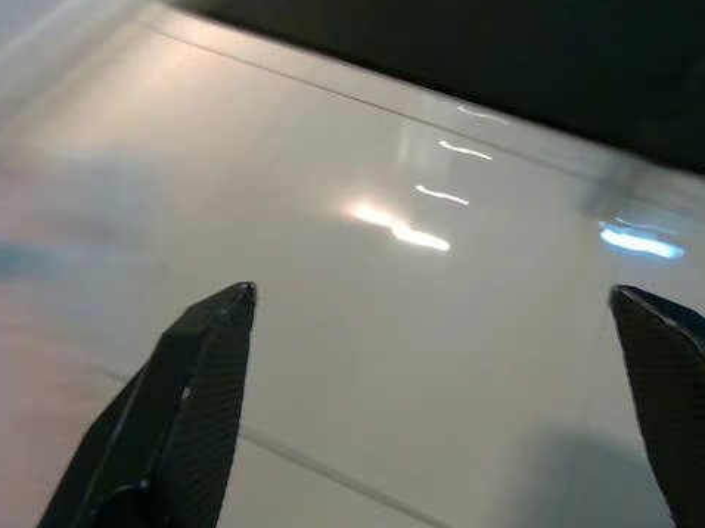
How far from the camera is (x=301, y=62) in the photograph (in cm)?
92.2

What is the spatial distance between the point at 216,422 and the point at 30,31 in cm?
100.7

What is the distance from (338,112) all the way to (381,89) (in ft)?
0.263

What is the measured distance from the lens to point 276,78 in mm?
906

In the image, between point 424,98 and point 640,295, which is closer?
point 640,295

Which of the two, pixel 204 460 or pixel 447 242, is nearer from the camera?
pixel 204 460

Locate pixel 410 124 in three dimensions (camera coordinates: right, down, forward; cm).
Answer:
(8.6, -20.7, 87.1)

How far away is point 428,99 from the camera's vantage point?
34.98 inches

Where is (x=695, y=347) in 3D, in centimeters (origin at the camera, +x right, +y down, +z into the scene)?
(4.9, 1.2, 8.3)

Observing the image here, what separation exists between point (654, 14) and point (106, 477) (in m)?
1.217

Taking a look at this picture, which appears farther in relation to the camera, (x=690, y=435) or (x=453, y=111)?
(x=453, y=111)

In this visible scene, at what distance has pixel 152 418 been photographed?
0.256ft

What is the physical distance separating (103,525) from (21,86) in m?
0.985

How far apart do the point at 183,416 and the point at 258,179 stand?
30.48 inches

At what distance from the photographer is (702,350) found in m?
0.082

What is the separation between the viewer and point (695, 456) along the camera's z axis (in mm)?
81

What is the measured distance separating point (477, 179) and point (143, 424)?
0.802 m

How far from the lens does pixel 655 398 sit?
0.093 m

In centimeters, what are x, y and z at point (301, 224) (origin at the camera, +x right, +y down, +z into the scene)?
(-6.9, -5.4, 82.1)

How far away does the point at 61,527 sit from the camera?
0.067 meters

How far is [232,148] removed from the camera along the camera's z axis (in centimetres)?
84.9
